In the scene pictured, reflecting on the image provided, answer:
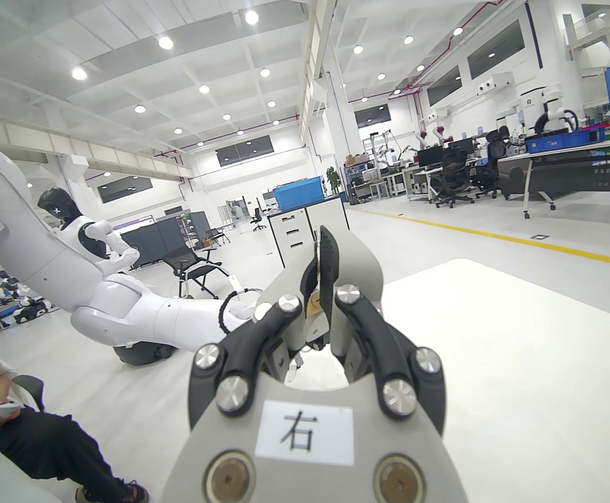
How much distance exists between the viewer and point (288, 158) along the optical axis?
6527mm

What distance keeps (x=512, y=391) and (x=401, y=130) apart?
7.92m

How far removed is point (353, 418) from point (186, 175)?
7.40m

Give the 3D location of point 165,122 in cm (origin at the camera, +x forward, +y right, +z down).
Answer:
(529.5, -331.1, -281.8)

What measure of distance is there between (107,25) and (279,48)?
9.099 feet

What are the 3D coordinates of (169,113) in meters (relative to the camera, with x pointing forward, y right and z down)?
(5.049, -3.051, -2.886)

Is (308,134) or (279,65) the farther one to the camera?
(308,134)

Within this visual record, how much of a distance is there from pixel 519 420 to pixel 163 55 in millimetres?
5019

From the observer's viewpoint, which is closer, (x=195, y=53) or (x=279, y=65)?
(x=195, y=53)

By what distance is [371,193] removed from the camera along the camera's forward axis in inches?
267.20

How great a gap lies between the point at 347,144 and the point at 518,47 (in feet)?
12.55

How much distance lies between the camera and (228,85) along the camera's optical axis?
15.852ft

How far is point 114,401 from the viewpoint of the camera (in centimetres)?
154.3

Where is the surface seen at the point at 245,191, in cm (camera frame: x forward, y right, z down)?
(648.6, -165.1, -138.8)

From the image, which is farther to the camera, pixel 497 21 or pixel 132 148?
pixel 132 148

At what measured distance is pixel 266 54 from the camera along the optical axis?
13.936 feet

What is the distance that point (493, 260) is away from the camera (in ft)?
6.52

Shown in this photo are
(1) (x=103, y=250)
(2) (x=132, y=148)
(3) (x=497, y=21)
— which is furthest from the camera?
(2) (x=132, y=148)

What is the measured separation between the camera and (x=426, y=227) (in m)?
3.49

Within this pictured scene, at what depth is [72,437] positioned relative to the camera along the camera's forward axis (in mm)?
594

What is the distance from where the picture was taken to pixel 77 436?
60.9 centimetres

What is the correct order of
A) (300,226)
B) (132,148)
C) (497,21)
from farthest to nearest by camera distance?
(132,148) > (497,21) > (300,226)

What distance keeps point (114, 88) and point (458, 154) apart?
6413 mm
